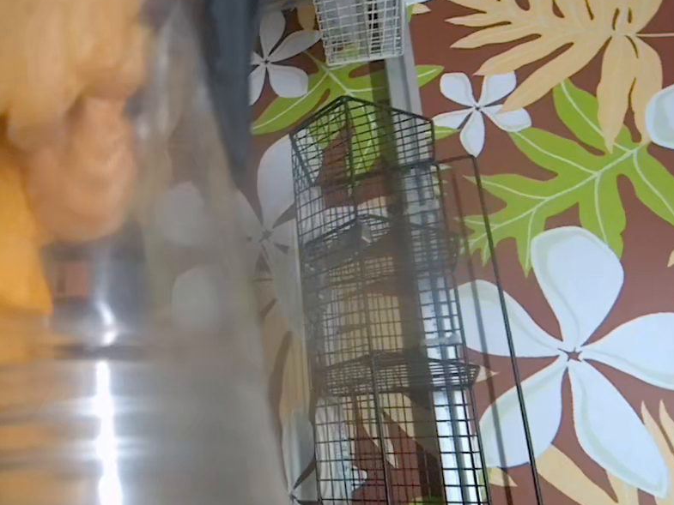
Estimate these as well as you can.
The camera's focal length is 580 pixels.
Seen from the camera, pixel <538, 41> lies at a depth of 73cm.
The camera's distance to pixel <7, 8> comes out to 7cm.
A string stretched from pixel <605, 86> to pixel <538, 41> would measure 8cm.
